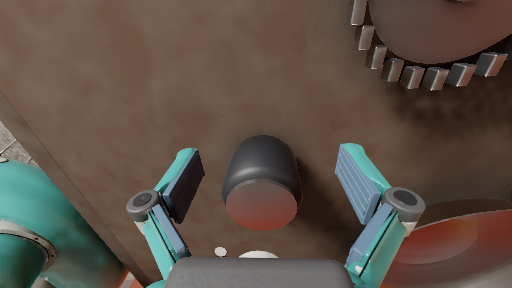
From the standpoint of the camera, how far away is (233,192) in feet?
0.621

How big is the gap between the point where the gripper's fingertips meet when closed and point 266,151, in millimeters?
75

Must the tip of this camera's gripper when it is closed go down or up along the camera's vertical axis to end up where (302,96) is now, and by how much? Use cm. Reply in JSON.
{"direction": "up", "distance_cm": 6.6}

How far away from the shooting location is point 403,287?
15.70 inches

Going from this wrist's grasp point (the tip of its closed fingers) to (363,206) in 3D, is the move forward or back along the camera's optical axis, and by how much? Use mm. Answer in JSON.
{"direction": "back", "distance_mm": 38}

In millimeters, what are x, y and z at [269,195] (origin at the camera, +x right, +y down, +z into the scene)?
(13, 51, 185)

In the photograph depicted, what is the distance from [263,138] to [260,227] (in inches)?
4.09

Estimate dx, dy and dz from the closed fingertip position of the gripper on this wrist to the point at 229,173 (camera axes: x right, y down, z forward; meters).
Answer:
(-0.037, 0.021, 0.069)

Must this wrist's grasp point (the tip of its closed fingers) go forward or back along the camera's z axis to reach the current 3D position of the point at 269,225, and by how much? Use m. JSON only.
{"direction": "forward", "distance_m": 0.075}

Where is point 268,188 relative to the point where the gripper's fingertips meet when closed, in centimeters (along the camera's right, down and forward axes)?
(0.4, 3.2, 4.7)

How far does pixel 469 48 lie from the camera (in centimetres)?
16.5

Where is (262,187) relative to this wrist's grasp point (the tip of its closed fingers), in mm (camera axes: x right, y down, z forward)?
(-2, 31, 46)

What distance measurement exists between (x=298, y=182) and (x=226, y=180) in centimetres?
7.6

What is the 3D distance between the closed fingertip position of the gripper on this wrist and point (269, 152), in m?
0.075

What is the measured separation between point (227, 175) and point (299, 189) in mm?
79

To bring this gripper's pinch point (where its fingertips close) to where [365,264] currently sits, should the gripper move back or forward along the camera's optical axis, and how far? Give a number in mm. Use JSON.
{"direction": "back", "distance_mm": 69}

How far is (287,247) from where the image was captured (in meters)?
0.384

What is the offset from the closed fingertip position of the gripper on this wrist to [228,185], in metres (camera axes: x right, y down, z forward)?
(-0.037, 0.033, 0.063)

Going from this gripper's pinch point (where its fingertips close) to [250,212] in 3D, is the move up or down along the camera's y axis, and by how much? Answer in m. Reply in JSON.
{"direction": "down", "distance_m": 0.062}

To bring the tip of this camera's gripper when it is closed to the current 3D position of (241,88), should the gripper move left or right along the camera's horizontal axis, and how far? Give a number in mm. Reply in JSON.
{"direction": "left", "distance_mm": 25}
